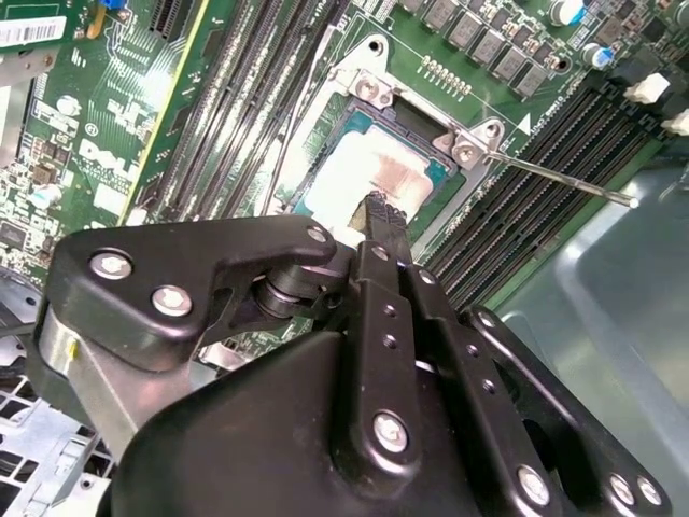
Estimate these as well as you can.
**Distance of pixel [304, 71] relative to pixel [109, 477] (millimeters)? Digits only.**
192

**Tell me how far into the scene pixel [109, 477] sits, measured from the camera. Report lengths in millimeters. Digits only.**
188

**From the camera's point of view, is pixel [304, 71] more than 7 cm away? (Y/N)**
Y.

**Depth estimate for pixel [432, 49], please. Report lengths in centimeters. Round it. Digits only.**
15

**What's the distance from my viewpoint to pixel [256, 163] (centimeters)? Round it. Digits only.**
18

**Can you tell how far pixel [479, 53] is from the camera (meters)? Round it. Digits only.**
0.15

